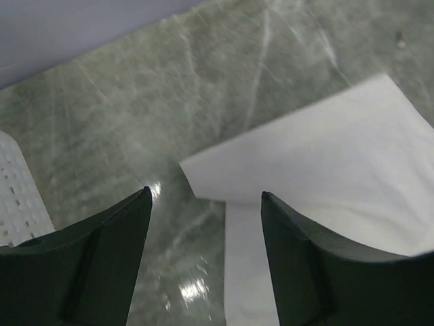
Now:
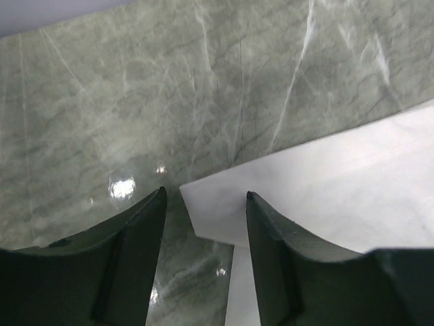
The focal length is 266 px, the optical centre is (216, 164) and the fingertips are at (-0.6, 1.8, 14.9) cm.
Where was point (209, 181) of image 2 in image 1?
[201, 156]
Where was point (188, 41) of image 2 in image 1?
[176, 54]
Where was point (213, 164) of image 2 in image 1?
[203, 142]
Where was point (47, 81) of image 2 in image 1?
[80, 95]
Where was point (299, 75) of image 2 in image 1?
[263, 69]
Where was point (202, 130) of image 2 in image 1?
[193, 118]
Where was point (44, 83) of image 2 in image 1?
[79, 97]
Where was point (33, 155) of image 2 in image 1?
[76, 148]
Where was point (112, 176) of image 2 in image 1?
[131, 158]
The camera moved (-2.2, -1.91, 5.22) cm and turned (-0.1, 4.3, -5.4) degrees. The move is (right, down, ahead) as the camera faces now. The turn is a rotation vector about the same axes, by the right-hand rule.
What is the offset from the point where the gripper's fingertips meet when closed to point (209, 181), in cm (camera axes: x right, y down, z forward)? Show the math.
Same point in image 1: (201, 156)
Lens distortion: small
Without the rotation = (201, 156) rotated by (0.1, -4.3, 5.4) degrees = (182, 153)
Disparity in y = 153 - 181 = -28 px
Pixels from centre = 153 - 164 = -11 px
Depth = (focal length · move down - pixels from centre · move ahead) / disparity = (266 · (-1.91) - (-11) · 5.22) / (-28) = (-508.06 - (-57.42)) / (-28) = -450.64 / (-28) = 16.1 cm
Right of the camera = (x - centre x) · depth / focal length = (209 - 216) · 16.1 / 266 = -0.4 cm
Down from the camera = (y - centre y) · depth / focal length = (181 - 164) · 16.1 / 266 = 1.0 cm
Offset = (right, down, depth) - fingertips = (-0.4, 1.0, 16.1) - (-0.6, 1.8, 14.9) = (0.2, -0.8, 1.2) cm
Would the fingertips close on that exact spot? maybe
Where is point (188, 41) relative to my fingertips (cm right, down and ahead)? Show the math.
Same point in image 1: (176, 54)
Lens distortion: small
Without the rotation = (176, 54) rotated by (0.1, -4.3, 5.4) degrees = (166, 48)
Disparity in x = 166 - 188 = -22 px
Pixels from centre = 166 - 216 = -50 px
Depth = (focal length · move right - pixels from centre · move ahead) / disparity = (266 · (-2.2) - (-50) · 5.22) / (-22) = (-585.2 - (-261)) / (-22) = -324.2 / (-22) = 14.7 cm
Right of the camera = (x - centre x) · depth / focal length = (188 - 216) · 14.7 / 266 = -1.5 cm
Down from the camera = (y - centre y) · depth / focal length = (41 - 164) · 14.7 / 266 = -6.8 cm
Offset = (right, down, depth) - fingertips = (-1.5, -6.8, 14.7) - (-0.6, 1.8, 14.9) = (-0.9, -8.6, -0.2) cm
Would the fingertips close on that exact spot? no
